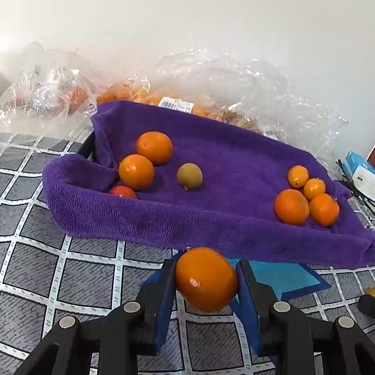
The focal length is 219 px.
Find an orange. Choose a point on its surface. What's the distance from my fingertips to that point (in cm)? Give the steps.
Where the fingertips would meet: pixel (205, 266), depth ≈ 13.1 cm
Orange: pixel (206, 278), depth ≈ 10.1 cm
Ahead = object depth - fingertip depth = 10.1 - 13.1 = -3.0 cm
Right of the fingertips ≈ 0.0 cm
Down from the fingertips ≈ -0.2 cm
Total distance = sqrt(ahead^2 + right^2 + down^2) = sqrt((-3.0)^2 + 0.0^2 + (-0.2)^2) = 3.0 cm
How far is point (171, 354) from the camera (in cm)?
10.5
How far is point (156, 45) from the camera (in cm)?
33.5
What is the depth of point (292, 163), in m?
0.343
